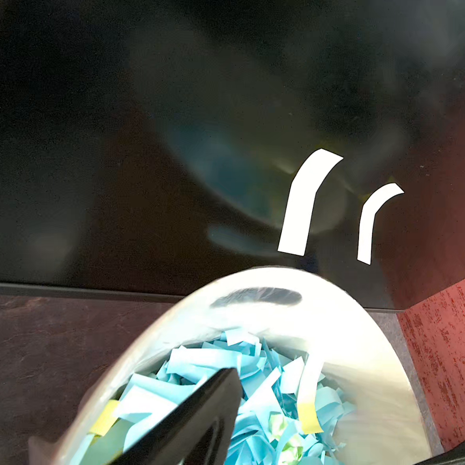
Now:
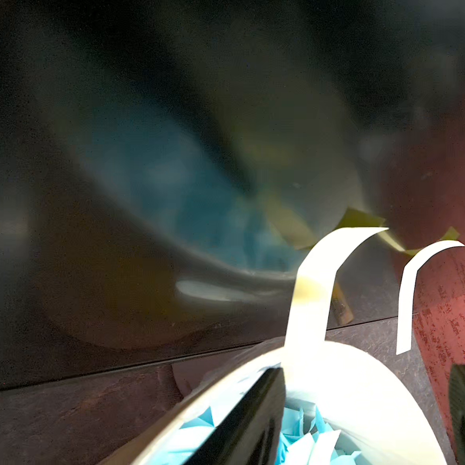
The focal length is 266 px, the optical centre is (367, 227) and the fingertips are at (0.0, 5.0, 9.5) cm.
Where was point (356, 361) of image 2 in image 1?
[330, 295]
